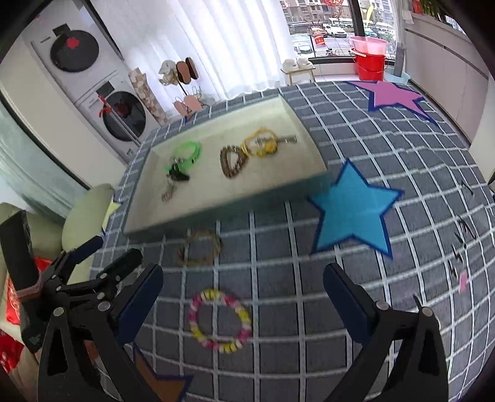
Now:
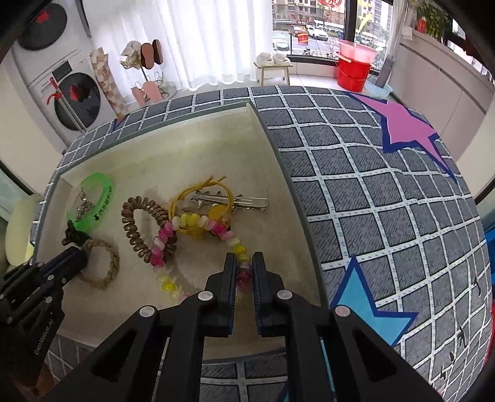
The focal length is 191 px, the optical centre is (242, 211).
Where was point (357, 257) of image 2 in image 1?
[350, 158]
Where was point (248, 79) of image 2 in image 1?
[278, 85]
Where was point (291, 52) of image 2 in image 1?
[314, 54]
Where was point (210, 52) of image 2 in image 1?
[240, 64]
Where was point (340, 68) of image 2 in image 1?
[358, 64]
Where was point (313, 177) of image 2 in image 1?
[321, 127]
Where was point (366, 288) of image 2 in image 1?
[358, 172]
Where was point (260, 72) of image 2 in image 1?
[288, 77]
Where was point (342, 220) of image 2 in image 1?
[338, 144]
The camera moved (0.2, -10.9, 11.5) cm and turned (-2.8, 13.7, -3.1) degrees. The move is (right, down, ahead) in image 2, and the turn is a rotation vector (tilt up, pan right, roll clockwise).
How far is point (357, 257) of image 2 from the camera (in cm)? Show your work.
Match in image 1: (350, 158)
Lens distortion: too large to triangulate
Depth by eye ≈ 12.4 cm
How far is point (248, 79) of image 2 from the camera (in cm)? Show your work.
Match in image 1: (278, 85)
Lens distortion: too large to triangulate
Depth by eye ≈ 140.2 cm
